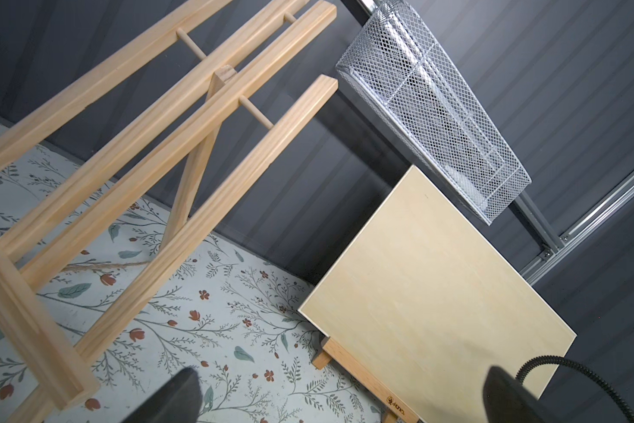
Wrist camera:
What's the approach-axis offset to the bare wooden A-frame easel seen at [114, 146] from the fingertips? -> Estimated 16.4 cm.
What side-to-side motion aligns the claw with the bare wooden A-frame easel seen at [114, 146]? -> Approximately 17.7 cm to the left.
